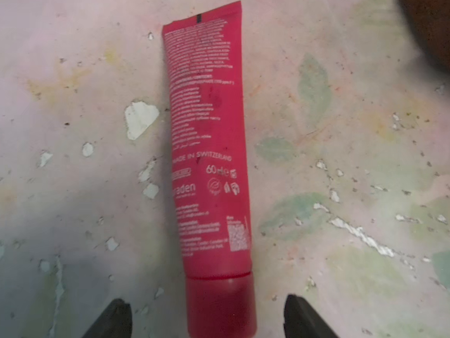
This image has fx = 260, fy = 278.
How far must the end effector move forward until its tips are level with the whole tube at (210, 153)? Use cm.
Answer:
3.4cm
